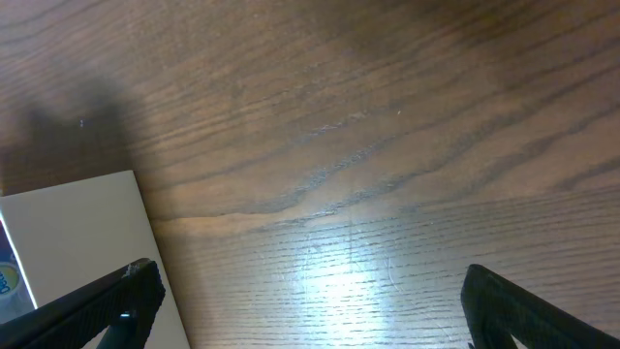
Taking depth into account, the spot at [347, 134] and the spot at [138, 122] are 169 mm apart.
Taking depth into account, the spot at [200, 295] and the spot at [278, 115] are 164 mm apart.
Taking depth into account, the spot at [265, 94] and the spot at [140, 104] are 109 mm apart.
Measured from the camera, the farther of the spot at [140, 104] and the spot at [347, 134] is the spot at [140, 104].
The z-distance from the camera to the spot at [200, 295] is 261 mm.
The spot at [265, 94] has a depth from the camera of 210 mm.
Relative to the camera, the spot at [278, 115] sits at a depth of 210 mm.
